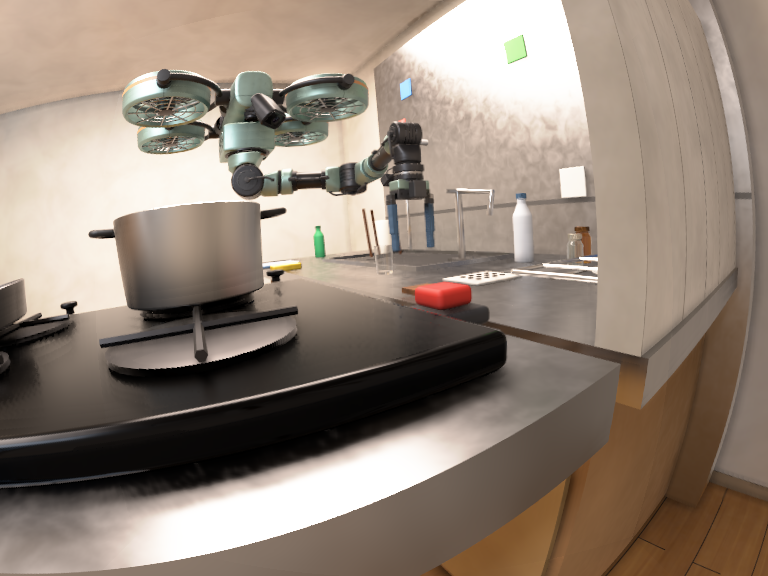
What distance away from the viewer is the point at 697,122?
0.439 meters

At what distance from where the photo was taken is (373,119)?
2918mm

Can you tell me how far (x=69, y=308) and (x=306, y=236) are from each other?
2.985 metres

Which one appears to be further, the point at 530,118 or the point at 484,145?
the point at 484,145

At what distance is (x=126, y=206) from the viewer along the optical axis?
2563 mm

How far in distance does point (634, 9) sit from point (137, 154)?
343.2 cm

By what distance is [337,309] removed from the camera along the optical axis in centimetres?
42.1

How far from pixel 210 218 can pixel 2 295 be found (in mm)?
319

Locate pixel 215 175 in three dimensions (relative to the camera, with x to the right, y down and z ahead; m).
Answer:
(-1.499, -1.001, 2.932)

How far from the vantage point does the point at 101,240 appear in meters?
2.479

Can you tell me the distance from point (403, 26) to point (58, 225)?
3258 millimetres

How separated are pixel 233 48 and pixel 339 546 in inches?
121.85

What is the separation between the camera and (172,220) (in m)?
0.368

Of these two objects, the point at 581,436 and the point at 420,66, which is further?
the point at 420,66

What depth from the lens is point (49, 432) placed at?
0.135 m

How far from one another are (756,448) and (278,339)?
1.694 m

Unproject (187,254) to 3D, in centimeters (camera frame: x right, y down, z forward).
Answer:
(-22.7, -3.9, 38.2)

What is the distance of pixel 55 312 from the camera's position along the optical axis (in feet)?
7.534

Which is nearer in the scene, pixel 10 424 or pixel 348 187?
pixel 10 424

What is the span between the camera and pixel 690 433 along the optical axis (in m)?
0.919

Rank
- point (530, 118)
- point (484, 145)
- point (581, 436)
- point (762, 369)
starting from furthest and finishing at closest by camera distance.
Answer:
point (484, 145) > point (530, 118) > point (762, 369) > point (581, 436)

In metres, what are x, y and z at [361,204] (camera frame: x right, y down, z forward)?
(-0.208, -0.772, 3.336)

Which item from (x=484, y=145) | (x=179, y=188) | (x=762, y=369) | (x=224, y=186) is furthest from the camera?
(x=224, y=186)
